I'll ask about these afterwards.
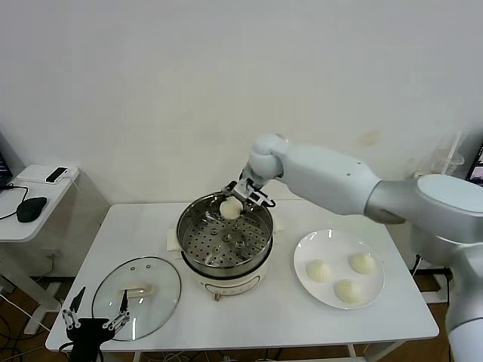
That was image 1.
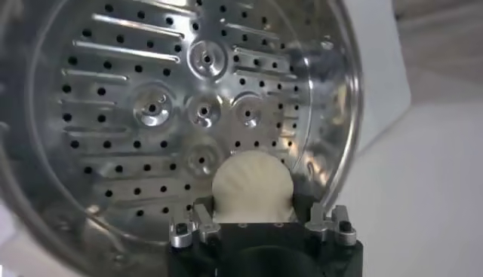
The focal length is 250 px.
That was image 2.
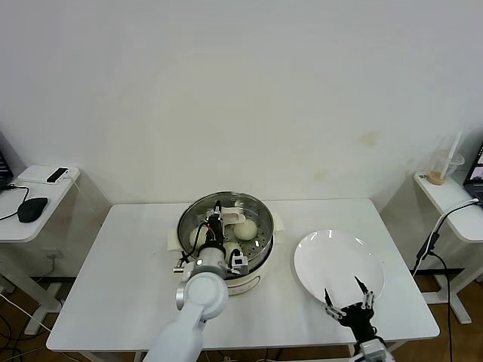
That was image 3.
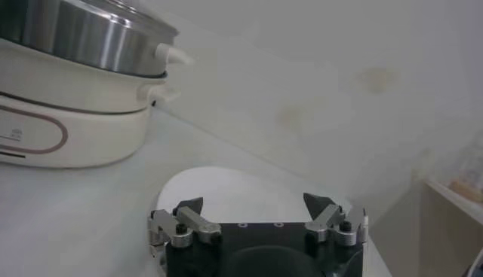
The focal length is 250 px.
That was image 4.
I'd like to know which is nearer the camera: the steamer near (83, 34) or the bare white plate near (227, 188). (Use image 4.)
It's the steamer.
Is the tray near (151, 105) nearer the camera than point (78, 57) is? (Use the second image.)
Nope.
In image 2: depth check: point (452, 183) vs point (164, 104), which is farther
The more distant is point (452, 183).
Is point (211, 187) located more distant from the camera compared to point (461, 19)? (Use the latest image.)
Nope.
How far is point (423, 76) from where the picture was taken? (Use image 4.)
Maybe 59.2 cm.
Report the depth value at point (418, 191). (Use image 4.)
About 67.5 cm from the camera.
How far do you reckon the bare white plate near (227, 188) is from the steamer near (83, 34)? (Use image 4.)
30.6 cm or so.
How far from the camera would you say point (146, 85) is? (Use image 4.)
The depth is 34.9 cm.
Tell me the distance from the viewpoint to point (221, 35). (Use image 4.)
Estimated at 65.2 cm.
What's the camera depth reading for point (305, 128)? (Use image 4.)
Its depth is about 67.1 cm.
